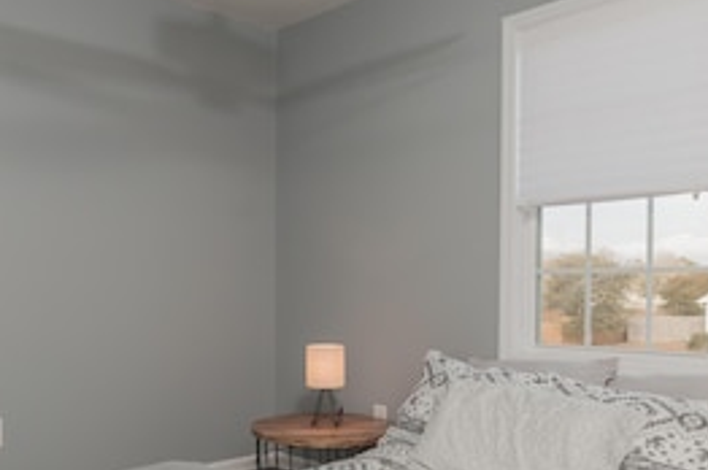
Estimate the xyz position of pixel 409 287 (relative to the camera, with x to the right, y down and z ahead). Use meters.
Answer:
(0.27, 0.29, 3.68)

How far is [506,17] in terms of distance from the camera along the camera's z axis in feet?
11.0

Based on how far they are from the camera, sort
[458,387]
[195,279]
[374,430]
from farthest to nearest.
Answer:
[195,279]
[374,430]
[458,387]

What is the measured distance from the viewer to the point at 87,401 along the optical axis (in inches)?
138

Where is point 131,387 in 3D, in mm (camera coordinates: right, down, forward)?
(-1206, 829, 3695)

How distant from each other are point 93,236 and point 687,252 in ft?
8.90

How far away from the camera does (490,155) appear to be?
3388 millimetres

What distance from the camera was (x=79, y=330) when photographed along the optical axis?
138 inches

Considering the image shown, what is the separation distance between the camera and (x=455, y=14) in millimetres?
3560

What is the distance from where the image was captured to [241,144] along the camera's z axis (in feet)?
14.1

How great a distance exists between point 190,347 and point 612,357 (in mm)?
2232

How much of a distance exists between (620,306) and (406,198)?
1174 millimetres

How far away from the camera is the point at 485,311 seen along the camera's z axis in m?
3.34

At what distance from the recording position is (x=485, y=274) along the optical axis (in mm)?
3371

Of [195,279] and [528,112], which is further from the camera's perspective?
[195,279]

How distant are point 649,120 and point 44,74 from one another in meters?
2.72

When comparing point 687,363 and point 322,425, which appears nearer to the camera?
point 687,363

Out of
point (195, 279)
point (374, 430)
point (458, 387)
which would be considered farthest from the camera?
point (195, 279)

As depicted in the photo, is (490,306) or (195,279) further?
(195,279)

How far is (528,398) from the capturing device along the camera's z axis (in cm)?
245

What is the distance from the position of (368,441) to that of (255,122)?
2.10 metres

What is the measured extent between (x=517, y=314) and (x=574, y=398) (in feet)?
2.79

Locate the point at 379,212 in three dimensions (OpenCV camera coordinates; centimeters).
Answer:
(12, -10, 384)
